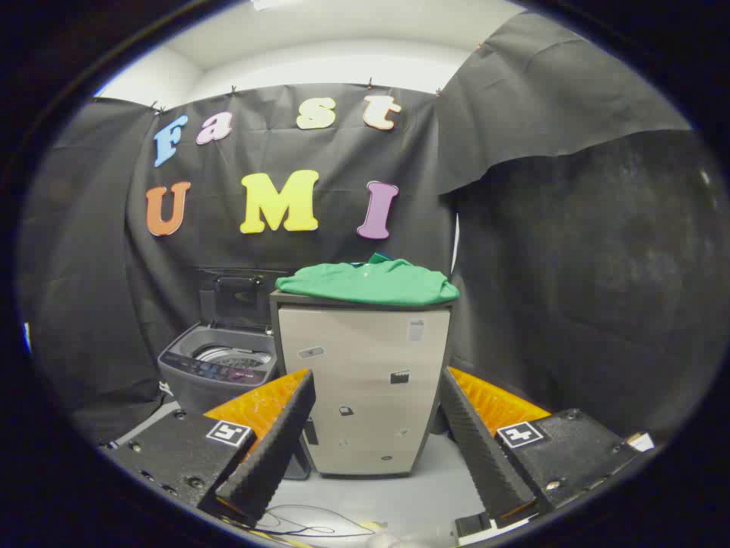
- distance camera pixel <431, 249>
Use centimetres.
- around 107.5 centimetres
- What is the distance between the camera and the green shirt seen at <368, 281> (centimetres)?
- around 53.7 centimetres
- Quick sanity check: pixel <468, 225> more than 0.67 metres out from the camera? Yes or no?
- yes
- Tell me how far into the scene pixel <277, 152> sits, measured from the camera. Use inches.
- around 37.5 inches
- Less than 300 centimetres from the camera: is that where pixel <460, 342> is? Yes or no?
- yes
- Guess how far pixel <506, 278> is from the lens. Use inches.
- around 28.2 inches
